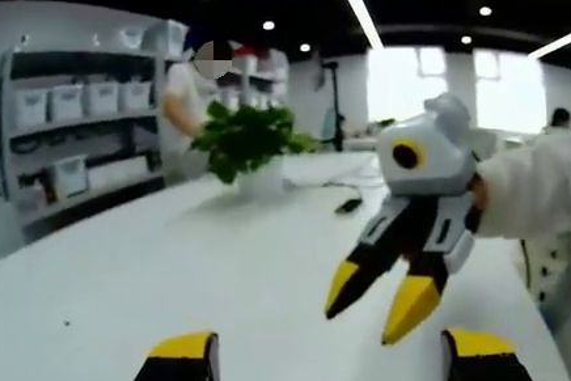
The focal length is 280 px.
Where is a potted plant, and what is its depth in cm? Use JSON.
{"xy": [246, 139], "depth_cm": 71.9}
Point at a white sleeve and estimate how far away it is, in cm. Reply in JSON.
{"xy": [546, 185], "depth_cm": 22.9}
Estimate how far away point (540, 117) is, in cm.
403.1
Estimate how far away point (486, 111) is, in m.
4.411
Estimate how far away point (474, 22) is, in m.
3.345
